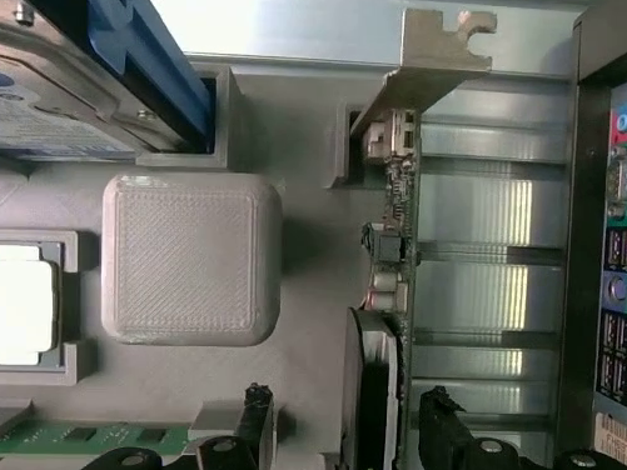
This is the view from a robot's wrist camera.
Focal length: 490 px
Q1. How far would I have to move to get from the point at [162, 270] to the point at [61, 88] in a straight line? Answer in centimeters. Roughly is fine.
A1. 6 cm

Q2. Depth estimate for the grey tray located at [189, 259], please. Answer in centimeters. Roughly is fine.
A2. 8 cm

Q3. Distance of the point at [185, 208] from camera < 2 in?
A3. no

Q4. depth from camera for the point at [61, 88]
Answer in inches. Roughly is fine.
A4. 4 in

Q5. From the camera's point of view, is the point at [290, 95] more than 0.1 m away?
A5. yes

